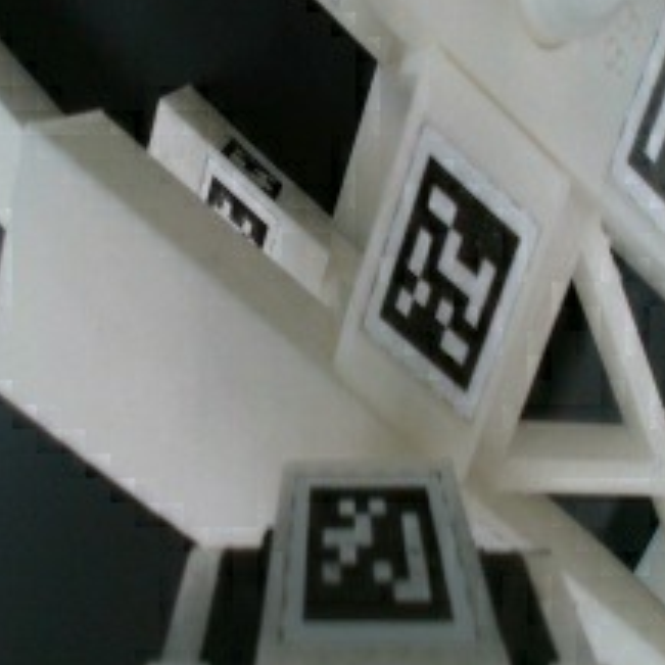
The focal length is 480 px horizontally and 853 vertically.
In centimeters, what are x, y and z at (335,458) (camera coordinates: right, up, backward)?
(0.1, -1.3, -9.2)

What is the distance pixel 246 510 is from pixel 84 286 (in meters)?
0.037

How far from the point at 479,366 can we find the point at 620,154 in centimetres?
3.3

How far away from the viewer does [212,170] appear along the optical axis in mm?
147

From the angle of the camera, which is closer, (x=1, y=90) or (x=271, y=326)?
(x=271, y=326)

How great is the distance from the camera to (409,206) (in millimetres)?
88

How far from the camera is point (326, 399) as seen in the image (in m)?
0.091

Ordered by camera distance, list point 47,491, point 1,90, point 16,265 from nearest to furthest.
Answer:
point 16,265 → point 1,90 → point 47,491

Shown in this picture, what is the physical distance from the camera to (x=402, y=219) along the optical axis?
3.46 inches

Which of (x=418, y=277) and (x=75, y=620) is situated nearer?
(x=418, y=277)

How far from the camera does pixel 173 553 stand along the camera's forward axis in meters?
0.205

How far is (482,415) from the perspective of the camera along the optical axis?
0.093 metres

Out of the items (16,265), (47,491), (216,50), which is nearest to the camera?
(16,265)

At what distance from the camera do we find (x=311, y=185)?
0.591ft

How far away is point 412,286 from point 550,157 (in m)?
0.028

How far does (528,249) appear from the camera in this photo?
0.089 metres

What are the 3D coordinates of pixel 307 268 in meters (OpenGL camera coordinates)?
(-0.008, 0.012, -0.153)

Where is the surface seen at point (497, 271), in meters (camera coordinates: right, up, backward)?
(0.031, 0.006, -0.090)

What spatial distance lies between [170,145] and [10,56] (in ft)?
0.207

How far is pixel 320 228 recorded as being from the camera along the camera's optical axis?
0.165m

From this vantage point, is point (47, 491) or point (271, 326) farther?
point (47, 491)

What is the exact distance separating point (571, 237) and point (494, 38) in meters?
0.029
